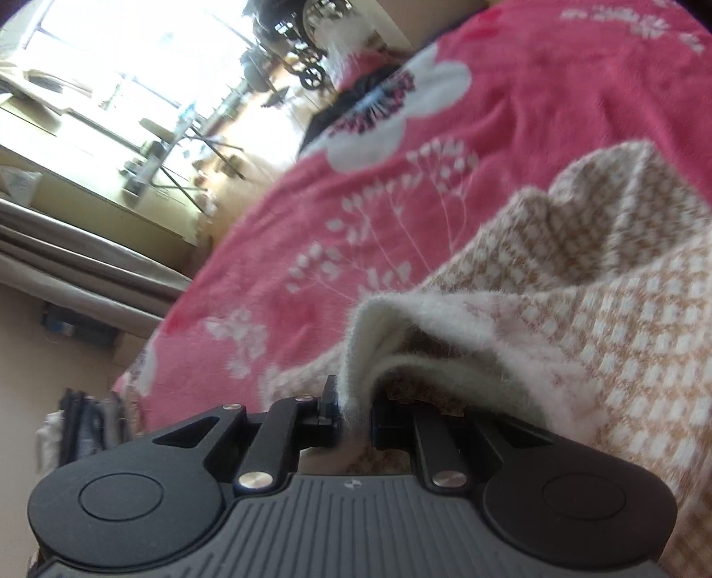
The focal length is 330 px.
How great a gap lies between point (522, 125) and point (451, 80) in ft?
0.356

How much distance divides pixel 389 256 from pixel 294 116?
178.1 centimetres

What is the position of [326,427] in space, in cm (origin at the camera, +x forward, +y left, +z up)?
(8.7, 0.7, -3.3)

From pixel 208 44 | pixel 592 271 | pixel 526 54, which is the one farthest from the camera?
pixel 208 44

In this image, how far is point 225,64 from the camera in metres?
2.017

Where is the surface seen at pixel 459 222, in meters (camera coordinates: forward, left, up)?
(0.223, -0.074, 0.057)

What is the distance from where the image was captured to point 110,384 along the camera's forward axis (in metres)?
1.145

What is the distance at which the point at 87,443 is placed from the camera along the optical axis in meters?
0.337

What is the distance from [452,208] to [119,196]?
182.4 cm

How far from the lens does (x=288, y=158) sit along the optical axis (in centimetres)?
152.7

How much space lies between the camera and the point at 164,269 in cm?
143.9

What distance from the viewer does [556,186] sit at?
0.560ft

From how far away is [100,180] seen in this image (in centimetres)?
132.0

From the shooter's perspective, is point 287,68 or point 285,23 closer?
point 285,23

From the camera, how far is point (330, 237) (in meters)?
0.295

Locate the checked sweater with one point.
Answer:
(601, 312)

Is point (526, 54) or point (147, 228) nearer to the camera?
point (526, 54)

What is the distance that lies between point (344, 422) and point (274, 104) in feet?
6.529
